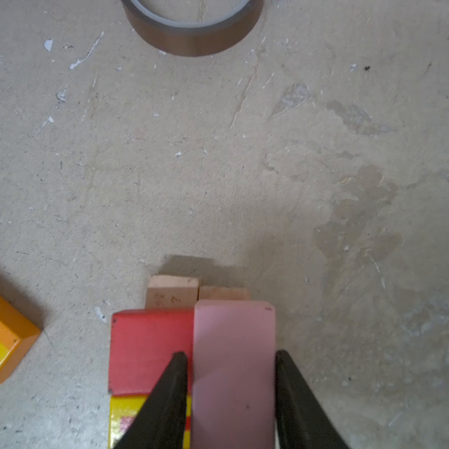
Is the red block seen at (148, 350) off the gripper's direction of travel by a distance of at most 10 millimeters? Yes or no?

no

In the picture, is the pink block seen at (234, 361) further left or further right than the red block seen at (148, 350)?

right

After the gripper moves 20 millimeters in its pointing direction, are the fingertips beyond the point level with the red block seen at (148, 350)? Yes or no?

yes

